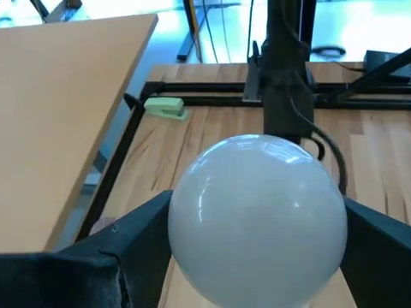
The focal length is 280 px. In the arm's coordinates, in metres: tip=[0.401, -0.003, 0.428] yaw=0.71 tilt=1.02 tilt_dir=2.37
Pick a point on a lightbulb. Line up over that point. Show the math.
Lightbulb: pixel (259, 217)
Going straight down, the gripper lands at: (244, 204)
Offset right in the picture ~ 0.006 m
Offset up in the picture ~ -0.018 m
Picture right, in the arm's axes = (cos(yaw), sin(yaw)) = (cos(0.71), sin(0.71)) = (0.758, 0.652)
Picture up, in the arm's axes = (-sin(yaw), cos(yaw)) = (-0.652, 0.758)
Move = offset right * picture right + offset up * picture up = 0.006 * (0.758, 0.652) + (-0.018) * (-0.652, 0.758) = (0.016, -0.010) m
Target = tip + move = (0.401, -0.003) + (0.016, -0.010) = (0.417, -0.013) m
Distance to move = sqrt(0.016**2 + (-0.010)**2) = 0.019 m
Lined up before the move (within 0.02 m)? 0.019 < 0.02, so yes
